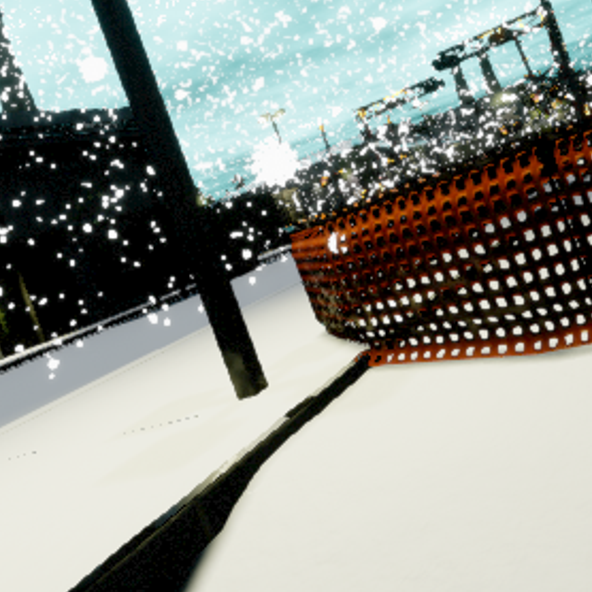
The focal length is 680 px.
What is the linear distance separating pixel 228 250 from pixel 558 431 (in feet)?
101

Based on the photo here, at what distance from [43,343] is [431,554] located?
31.4m

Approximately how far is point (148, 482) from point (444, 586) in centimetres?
214

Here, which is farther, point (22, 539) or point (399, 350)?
point (399, 350)

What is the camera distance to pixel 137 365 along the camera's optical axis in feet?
32.9

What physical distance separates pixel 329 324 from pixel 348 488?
2.91 meters

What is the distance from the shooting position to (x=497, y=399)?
359cm

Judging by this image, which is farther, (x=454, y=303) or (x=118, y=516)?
(x=454, y=303)

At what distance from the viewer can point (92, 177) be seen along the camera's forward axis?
37.3 meters

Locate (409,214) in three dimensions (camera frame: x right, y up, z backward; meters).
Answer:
(0.76, 0.55, -4.37)

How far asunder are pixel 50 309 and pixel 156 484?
30.8 meters

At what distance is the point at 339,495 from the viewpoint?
11.1 feet

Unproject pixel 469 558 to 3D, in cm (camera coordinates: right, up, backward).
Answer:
(60, -88, -238)

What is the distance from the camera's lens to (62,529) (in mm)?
3821

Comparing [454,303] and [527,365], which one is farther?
[454,303]

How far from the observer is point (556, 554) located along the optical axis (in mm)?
2189

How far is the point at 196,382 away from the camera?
266 inches

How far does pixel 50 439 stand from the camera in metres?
6.72

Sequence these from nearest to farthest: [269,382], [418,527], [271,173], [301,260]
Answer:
1. [271,173]
2. [418,527]
3. [269,382]
4. [301,260]

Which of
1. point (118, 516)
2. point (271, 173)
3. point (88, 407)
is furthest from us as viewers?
point (88, 407)

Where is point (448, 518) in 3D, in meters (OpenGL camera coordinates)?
(0.59, -0.83, -2.66)

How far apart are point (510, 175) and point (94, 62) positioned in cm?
238

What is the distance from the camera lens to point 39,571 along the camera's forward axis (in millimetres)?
3360
